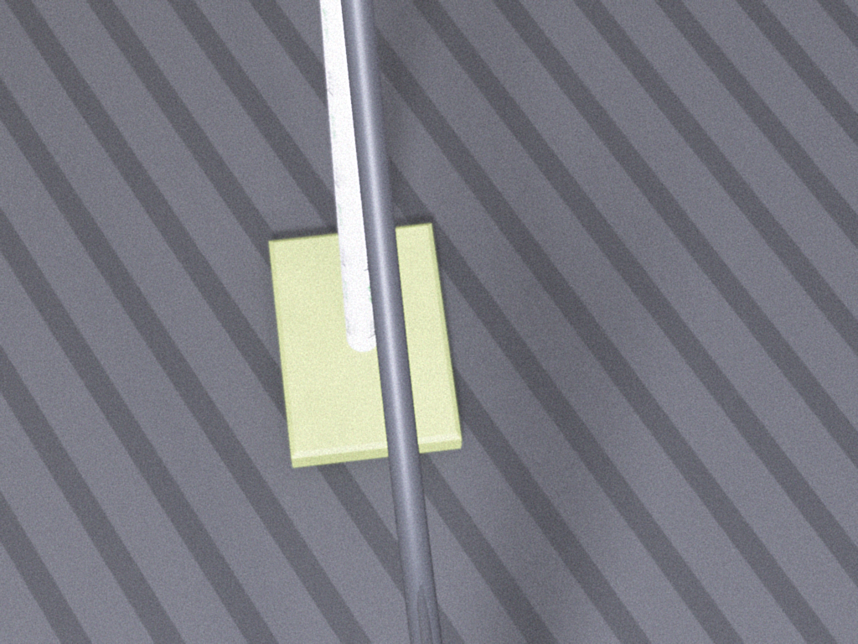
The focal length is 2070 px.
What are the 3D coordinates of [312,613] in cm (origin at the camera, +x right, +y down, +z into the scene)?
(-4.8, 12.0, 85.6)

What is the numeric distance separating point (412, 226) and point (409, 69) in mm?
90

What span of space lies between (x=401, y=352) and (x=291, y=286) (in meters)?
0.348

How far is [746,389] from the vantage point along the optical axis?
89.8 cm

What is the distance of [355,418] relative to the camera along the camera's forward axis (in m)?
0.875

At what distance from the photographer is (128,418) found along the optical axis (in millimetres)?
891

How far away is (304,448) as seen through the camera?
0.870 m

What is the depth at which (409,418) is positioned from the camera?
0.558 metres

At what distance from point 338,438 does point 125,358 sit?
105 millimetres

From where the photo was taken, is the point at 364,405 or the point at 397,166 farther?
the point at 397,166

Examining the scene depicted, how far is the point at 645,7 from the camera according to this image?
0.976 m

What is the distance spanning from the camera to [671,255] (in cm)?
92.3

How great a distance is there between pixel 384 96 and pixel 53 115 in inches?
5.98

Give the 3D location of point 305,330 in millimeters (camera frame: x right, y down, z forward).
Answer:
(-53, 4, 891)

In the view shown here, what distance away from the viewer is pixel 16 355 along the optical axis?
0.902 m

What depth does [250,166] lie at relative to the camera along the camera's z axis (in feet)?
3.086

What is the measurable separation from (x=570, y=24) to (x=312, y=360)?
8.37 inches

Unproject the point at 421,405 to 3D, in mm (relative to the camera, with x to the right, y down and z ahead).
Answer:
(-3, 35, 878)

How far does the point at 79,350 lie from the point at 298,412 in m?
0.104
